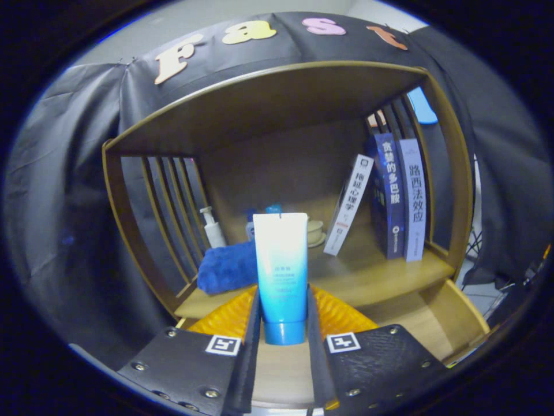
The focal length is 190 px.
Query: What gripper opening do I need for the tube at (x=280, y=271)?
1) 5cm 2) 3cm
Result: 2
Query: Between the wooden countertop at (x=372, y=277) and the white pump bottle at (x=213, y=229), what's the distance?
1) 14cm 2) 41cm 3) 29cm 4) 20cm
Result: 2
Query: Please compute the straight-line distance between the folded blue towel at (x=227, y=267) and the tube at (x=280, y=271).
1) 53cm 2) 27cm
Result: 2
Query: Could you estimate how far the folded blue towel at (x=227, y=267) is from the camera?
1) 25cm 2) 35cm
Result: 2
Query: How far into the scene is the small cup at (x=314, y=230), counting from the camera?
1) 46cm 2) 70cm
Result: 1
